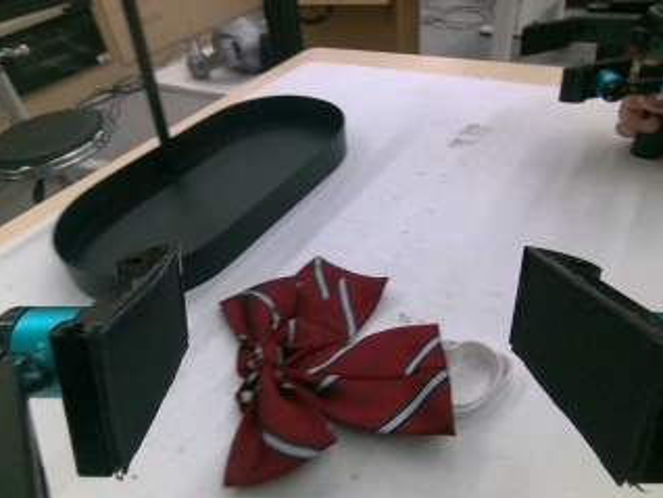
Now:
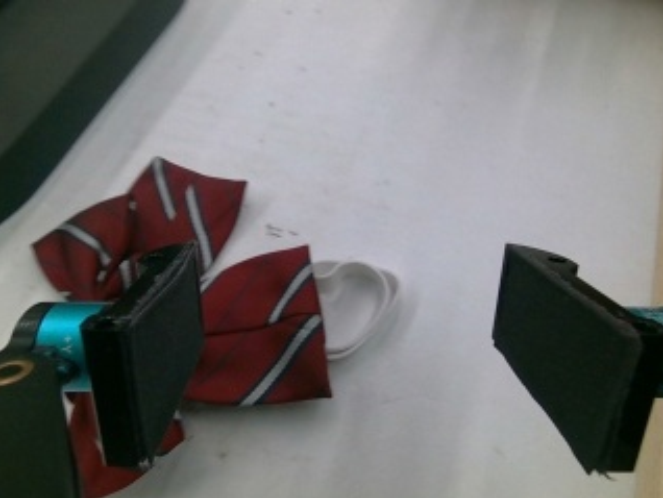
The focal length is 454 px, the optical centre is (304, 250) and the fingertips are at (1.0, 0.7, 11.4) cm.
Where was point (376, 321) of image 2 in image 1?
[491, 390]
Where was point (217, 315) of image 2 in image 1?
[362, 366]
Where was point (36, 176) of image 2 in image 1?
[223, 261]
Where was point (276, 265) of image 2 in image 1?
[411, 335]
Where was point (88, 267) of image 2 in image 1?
[265, 320]
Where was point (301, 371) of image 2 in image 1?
[430, 411]
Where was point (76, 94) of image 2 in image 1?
[265, 209]
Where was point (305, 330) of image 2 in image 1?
[435, 379]
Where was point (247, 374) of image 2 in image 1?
[384, 409]
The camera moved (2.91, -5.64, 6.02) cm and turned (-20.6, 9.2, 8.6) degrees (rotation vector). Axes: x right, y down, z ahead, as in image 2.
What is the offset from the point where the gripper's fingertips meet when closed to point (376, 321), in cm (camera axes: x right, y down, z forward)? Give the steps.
Same point in image 1: (491, 390)
Lens distortion: small
Corrected for the turn = (491, 390) rotated by (20.6, -9.2, -8.6) degrees = (411, 198)
Parallax in y = 198 - 321 = -123 px
Pixels from centre = 198 - 250 = -52 px
Depth = (focal length * move down - pixels from centre * move ahead) / parallax = (454 * (-5.64) - (-52) * 6.02) / (-123) = (-2560.56 - (-313.04)) / (-123) = -2247.52 / (-123) = 18.3 cm
Right of the camera = (x - centre x) * depth / focal length = (376 - 304) * 18.3 / 454 = 2.9 cm
Down from the camera = (y - centre y) * depth / focal length = (321 - 250) * 18.3 / 454 = 2.9 cm
Offset = (right, down, depth) - fingertips = (2.9, 2.9, 18.3) - (1.0, 0.7, 11.4) = (1.9, 2.2, 6.9) cm
Between the fingers? no
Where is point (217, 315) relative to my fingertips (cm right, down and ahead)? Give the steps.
Same point in image 1: (362, 366)
Lens distortion: small
Corrected for the turn = (362, 366) rotated by (20.6, -9.2, -8.6) degrees = (292, 196)
Parallax in y = 196 - 315 = -119 px
Pixels from centre = 196 - 250 = -54 px
Depth = (focal length * move down - pixels from centre * move ahead) / parallax = (454 * (-5.64) - (-54) * 6.02) / (-119) = (-2560.56 - (-325.08)) / (-119) = -2235.48 / (-119) = 18.8 cm
Right of the camera = (x - centre x) * depth / focal length = (217 - 304) * 18.8 / 454 = -3.6 cm
Down from the camera = (y - centre y) * depth / focal length = (315 - 250) * 18.8 / 454 = 2.7 cm
Offset = (right, down, depth) - fingertips = (-3.6, 2.7, 18.8) - (1.0, 0.7, 11.4) = (-4.6, 2.0, 7.4) cm
Between the fingers? no
